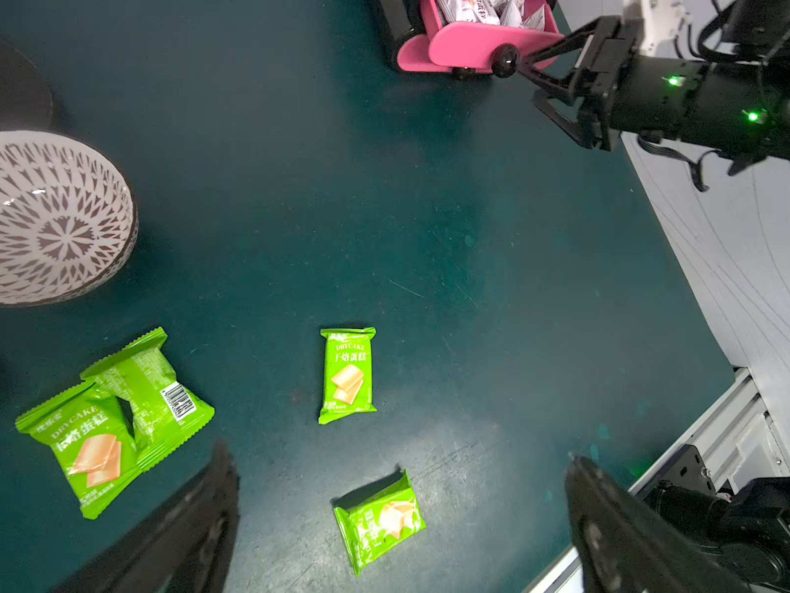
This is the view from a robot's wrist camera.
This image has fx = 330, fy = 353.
[INFO] Camera frame vertical offset sign from the gripper's centerline for the patterned bowl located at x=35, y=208: Up
[INFO] the patterned bowl lateral offset from jaws: Left by 0.28 m
[INFO] jaw tips to the patterned bowl forward along the approach axis: 0.18 m
